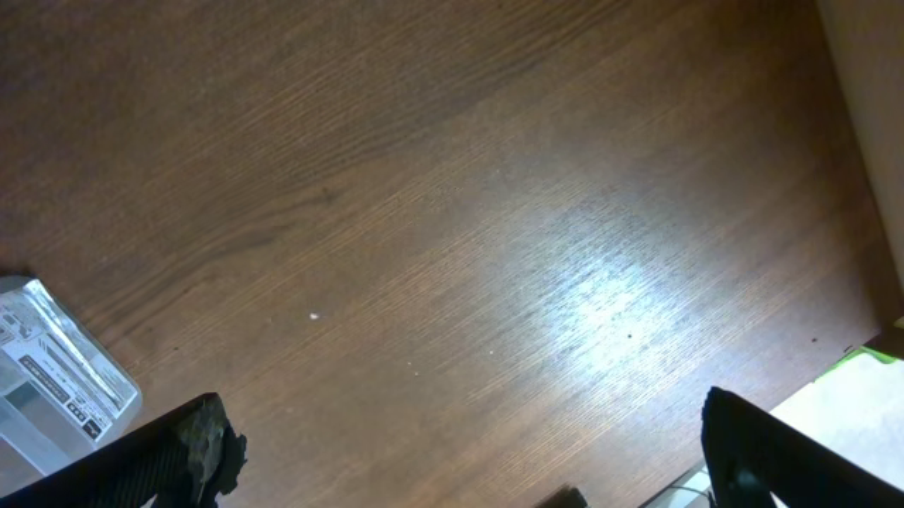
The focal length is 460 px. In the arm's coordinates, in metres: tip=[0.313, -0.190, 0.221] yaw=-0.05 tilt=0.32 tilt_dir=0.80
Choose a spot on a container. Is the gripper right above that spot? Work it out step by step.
Container: pixel (71, 395)
Going straight down, the gripper lands at: (379, 240)
Gap right in the image ~ -0.169 m
Gap up in the image ~ -0.069 m
Image right, in the arm's axes = (cos(yaw), sin(yaw)) = (cos(-0.05), sin(-0.05)) = (0.999, -0.050)
Image up, in the arm's axes = (-sin(yaw), cos(yaw)) = (0.050, 0.999)
Move = gap right * image right + gap up * image up = -0.169 * (0.999, -0.050) + (-0.069) * (0.050, 0.999) = (-0.172, -0.060) m
Goal = tip + move = (0.313, -0.190) + (-0.172, -0.060) = (0.141, -0.250) m
Distance to move = sqrt((-0.172)**2 + (-0.060)**2) = 0.182 m
Lined up (within 0.02 m)? 0.182 >= 0.02, so no
